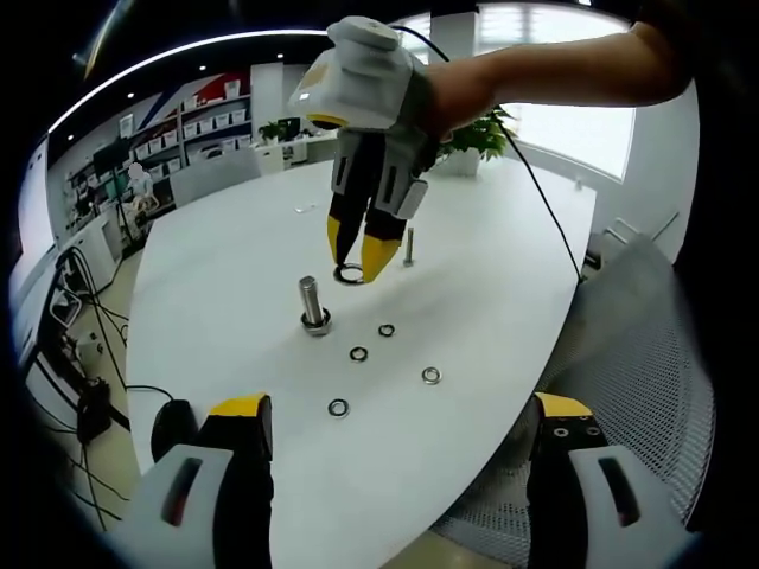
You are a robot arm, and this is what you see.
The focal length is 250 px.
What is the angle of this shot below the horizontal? 38°
